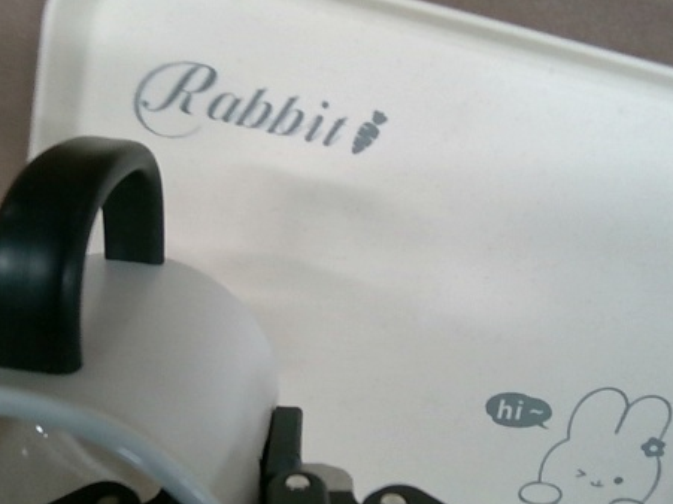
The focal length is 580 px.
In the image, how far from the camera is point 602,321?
23.2 cm

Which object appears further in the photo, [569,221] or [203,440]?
[569,221]

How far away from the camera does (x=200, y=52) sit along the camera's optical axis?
0.192m

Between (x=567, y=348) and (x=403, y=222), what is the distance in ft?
0.279

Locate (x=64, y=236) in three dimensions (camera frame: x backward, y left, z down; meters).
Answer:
(-0.093, 0.045, -0.003)

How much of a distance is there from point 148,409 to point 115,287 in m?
0.044

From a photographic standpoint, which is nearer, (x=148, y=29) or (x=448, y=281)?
(x=148, y=29)

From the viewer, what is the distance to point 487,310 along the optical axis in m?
0.228

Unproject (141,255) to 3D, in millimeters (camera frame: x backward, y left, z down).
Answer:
(-147, 51, 1)

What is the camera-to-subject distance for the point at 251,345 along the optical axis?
0.147 metres

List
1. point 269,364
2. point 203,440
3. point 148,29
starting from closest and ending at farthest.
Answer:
point 203,440
point 269,364
point 148,29

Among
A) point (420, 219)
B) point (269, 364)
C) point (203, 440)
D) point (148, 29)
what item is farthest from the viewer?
point (420, 219)

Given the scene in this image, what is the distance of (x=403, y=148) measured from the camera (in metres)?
0.207

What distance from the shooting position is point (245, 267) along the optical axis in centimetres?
21.6

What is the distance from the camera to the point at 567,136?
0.689 feet

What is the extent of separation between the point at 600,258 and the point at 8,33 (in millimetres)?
229

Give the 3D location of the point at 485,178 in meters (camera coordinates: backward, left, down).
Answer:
(-0.213, -0.054, -0.027)

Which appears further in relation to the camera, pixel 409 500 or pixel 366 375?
pixel 366 375

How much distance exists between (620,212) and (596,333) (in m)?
0.049

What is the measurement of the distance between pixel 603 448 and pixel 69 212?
9.38 inches

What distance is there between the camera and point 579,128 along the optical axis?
0.210 meters

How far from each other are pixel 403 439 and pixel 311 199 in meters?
0.109

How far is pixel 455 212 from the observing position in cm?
21.5
